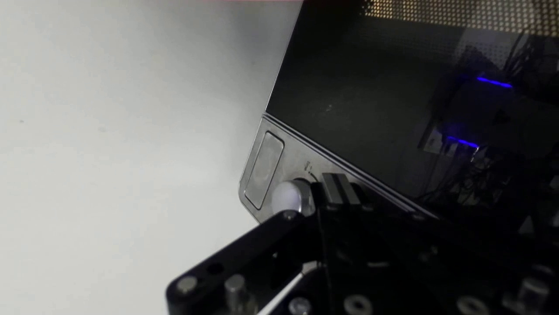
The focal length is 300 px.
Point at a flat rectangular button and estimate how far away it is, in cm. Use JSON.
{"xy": [264, 170], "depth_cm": 23.8}
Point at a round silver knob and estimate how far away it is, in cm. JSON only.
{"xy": [286, 197], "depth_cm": 19.8}
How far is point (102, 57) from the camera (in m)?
0.181
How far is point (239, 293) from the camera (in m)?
0.084
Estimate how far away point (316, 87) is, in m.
0.204
